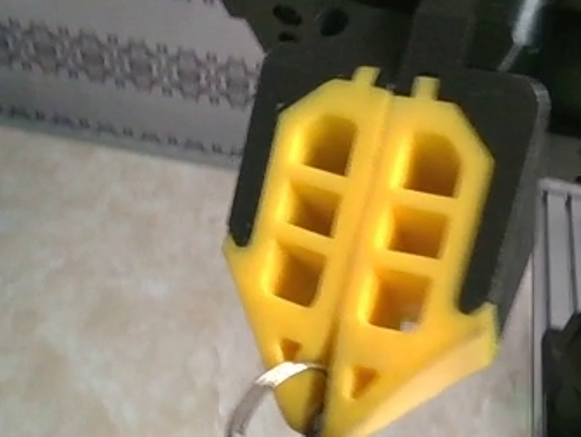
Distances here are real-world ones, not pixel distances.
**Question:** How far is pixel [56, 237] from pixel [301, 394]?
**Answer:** 67.5cm

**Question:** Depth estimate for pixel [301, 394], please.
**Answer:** 12.2cm

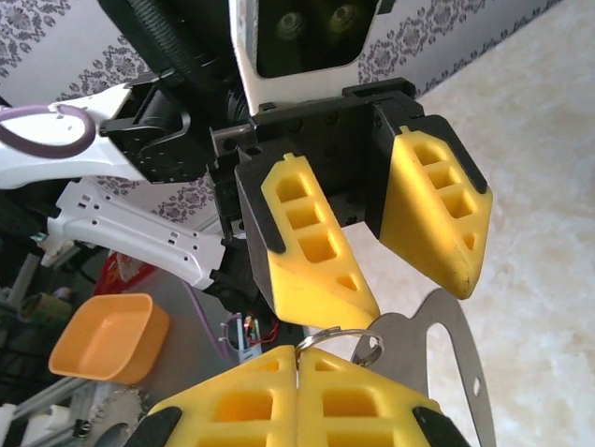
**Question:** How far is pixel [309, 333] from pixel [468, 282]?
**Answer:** 42.5cm

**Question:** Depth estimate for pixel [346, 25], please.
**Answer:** 13.1cm

